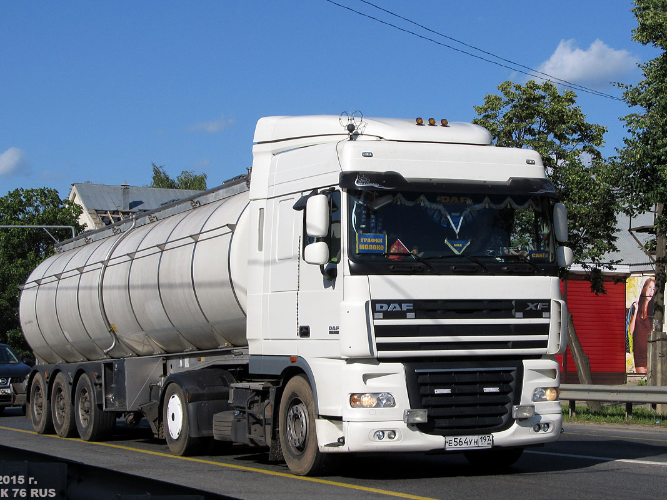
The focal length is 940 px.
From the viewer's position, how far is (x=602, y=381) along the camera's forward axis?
36030 millimetres

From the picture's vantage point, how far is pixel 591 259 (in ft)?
75.1

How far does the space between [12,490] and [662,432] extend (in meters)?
12.4

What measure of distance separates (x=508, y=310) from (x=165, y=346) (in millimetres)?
6441

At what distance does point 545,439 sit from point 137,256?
7669mm

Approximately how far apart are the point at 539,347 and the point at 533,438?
3.03 feet

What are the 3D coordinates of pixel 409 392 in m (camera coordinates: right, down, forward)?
(0.73, 1.36, 9.06)

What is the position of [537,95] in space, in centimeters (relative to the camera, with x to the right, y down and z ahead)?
(511, -385, 2358)

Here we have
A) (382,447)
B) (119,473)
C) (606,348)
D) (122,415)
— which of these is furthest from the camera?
(606,348)

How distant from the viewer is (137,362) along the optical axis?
47.9 ft

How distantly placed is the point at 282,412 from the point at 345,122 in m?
3.31

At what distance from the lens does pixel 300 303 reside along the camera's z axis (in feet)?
32.6

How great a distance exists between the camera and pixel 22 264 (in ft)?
185

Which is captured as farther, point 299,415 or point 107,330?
point 107,330

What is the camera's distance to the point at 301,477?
9815 millimetres

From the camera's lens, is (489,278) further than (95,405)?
No

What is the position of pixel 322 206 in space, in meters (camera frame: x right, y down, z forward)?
(-0.11, -0.42, 9.17)

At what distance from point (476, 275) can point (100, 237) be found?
414 inches

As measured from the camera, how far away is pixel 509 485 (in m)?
9.08

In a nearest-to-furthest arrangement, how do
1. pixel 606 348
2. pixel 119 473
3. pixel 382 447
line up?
pixel 119 473 < pixel 382 447 < pixel 606 348

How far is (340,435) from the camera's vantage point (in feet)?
30.0

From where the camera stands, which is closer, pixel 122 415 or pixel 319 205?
pixel 319 205

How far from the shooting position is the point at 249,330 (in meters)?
11.1
